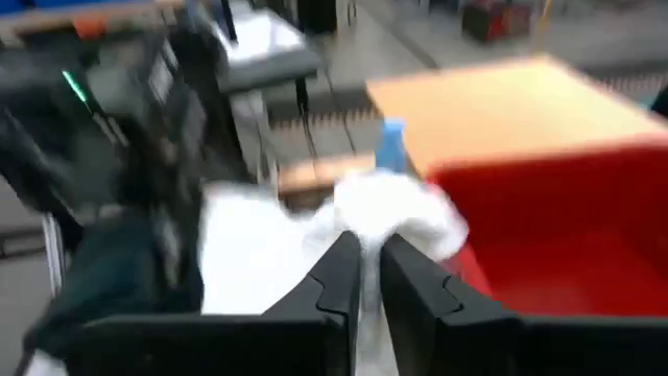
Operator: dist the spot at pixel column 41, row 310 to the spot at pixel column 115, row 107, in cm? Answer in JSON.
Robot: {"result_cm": 60.8}
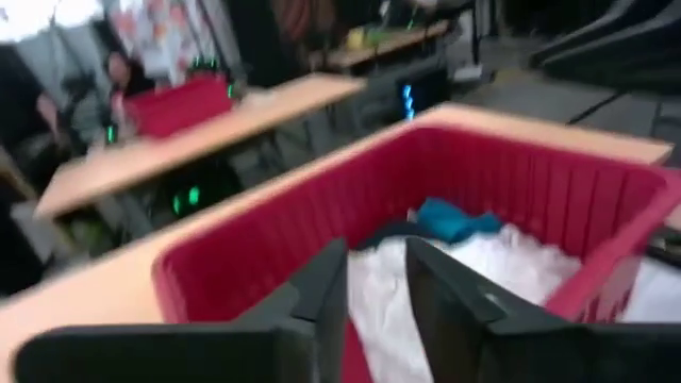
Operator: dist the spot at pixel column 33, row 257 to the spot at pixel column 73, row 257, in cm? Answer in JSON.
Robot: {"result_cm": 30.6}
